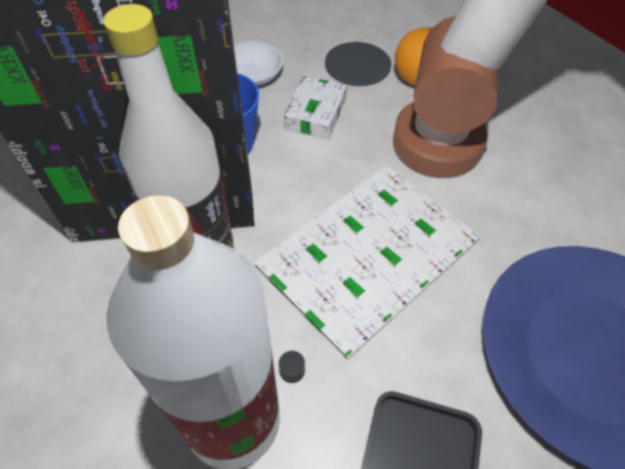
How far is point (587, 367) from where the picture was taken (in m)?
0.51

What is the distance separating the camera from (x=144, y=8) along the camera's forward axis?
0.34m

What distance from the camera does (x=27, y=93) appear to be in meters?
0.42

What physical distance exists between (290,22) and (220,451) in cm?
67.0

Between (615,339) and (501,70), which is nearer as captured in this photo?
(615,339)

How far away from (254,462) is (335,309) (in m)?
0.17

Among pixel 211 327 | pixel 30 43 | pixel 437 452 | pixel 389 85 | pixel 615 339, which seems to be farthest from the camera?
pixel 389 85

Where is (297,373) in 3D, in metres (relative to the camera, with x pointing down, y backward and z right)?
(0.131, -0.490, -0.014)

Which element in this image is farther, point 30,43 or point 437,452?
point 437,452

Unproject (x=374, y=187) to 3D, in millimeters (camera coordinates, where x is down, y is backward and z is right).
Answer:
(-57, -633, 75)

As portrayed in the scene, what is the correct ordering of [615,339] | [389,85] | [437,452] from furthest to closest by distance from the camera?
[389,85], [615,339], [437,452]

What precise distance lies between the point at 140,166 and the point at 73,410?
0.821 ft

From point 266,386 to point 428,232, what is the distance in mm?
309

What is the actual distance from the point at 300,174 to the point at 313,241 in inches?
4.36

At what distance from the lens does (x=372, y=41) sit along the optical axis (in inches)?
32.06

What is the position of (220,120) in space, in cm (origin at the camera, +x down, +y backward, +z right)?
(-10.3, -47.0, -8.3)

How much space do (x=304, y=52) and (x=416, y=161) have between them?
279 millimetres

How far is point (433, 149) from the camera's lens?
2.089 feet

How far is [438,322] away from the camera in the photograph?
544 mm

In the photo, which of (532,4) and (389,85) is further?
(389,85)

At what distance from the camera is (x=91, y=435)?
1.560ft

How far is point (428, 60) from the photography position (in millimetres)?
570

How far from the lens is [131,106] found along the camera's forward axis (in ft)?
1.25
